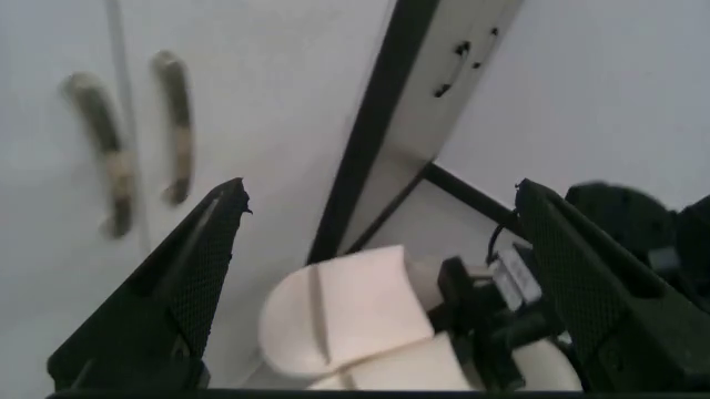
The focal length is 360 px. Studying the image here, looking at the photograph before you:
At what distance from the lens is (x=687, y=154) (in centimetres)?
103.8

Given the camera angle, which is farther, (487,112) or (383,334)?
(487,112)

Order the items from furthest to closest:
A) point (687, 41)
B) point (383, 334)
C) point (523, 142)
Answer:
point (523, 142) > point (687, 41) > point (383, 334)

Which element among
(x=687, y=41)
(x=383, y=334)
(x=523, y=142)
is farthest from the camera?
(x=523, y=142)

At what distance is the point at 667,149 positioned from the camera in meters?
1.052

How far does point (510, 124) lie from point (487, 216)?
365 mm

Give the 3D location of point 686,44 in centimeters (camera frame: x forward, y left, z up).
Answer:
(92.3, -85.9, 41.0)

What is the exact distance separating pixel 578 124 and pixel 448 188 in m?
0.475

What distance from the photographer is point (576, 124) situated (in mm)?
1116

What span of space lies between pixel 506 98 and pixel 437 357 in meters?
1.081

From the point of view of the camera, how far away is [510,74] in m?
1.120

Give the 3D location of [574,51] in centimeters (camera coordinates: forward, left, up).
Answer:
(102.5, -63.3, 43.7)

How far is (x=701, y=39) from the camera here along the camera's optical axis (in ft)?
2.977

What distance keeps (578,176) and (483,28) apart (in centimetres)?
64.6

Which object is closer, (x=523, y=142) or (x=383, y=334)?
(x=383, y=334)

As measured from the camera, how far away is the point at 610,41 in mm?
981

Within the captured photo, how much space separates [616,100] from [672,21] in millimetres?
214

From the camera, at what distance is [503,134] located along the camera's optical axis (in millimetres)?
1221

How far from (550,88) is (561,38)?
14.0cm

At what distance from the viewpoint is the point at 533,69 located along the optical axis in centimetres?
108.9

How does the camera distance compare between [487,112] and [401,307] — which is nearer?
[401,307]

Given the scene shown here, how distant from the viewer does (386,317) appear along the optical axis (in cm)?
29.4

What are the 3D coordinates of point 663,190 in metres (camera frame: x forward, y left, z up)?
(1.107, -0.964, 0.043)
